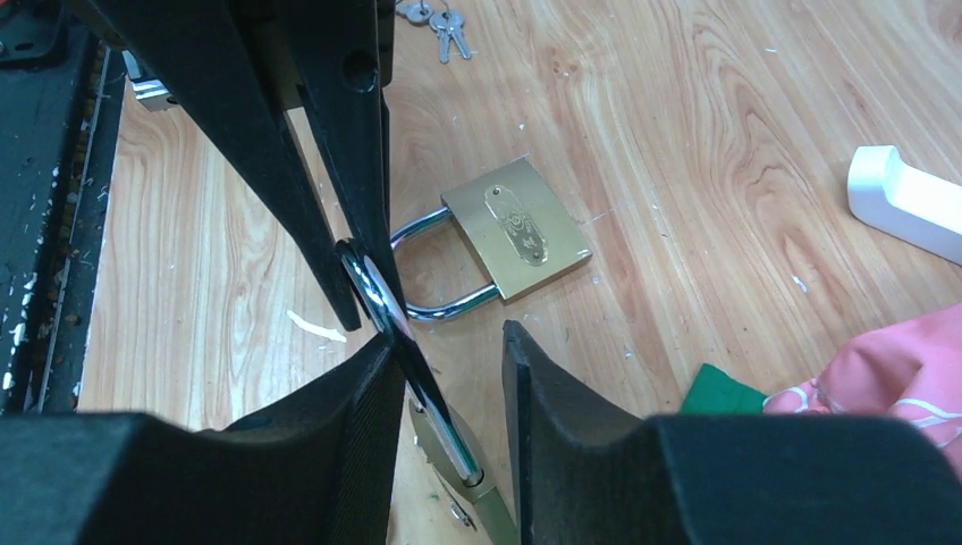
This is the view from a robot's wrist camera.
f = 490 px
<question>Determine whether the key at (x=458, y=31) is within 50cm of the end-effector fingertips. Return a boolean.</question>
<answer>true</answer>
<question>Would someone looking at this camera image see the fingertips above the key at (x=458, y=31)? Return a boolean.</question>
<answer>False.</answer>
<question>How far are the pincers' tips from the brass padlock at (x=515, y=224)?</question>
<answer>My estimate: 4in.</answer>
